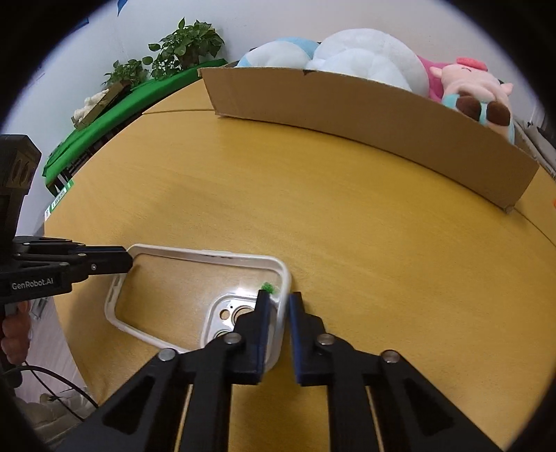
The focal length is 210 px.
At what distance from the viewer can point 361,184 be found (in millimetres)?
183

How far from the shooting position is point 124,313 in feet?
0.456

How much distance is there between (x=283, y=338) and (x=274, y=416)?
51 millimetres

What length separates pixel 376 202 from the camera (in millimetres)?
170

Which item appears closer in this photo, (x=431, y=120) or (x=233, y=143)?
(x=431, y=120)

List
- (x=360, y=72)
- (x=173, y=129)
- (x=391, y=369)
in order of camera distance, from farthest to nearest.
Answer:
(x=173, y=129) → (x=360, y=72) → (x=391, y=369)

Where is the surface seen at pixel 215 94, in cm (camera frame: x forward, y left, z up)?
(25.4, 9.5, 21.8)

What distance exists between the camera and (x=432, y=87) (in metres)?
0.208

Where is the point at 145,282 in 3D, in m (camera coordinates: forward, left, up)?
(0.153, 0.113, -0.035)

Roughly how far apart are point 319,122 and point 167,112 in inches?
15.86

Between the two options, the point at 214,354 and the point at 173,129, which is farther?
the point at 173,129

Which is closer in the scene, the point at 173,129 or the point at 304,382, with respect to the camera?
the point at 304,382

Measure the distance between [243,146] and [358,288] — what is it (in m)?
0.204

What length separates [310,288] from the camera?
137mm

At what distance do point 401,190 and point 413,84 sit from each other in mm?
148

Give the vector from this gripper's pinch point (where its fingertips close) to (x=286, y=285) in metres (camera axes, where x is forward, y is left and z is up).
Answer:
(0.003, -0.004, 0.008)

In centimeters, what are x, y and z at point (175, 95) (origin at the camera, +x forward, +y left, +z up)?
(48.3, 31.5, 44.1)

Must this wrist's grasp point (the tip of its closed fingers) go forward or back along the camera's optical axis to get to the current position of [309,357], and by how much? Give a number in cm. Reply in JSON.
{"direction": "back", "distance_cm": 5.7}

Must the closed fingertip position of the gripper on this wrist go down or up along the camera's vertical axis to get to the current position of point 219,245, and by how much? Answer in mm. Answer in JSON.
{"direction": "up", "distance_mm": 32}

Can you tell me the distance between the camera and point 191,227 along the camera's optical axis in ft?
0.585

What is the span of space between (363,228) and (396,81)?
0.545 feet

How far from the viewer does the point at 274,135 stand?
0.806ft

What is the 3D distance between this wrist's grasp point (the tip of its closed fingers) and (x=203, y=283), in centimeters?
6.0

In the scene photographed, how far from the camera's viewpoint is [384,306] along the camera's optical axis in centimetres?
12.3

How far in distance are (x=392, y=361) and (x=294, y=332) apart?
0.144ft

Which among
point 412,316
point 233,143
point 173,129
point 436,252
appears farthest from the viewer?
point 173,129

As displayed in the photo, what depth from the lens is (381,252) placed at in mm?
144
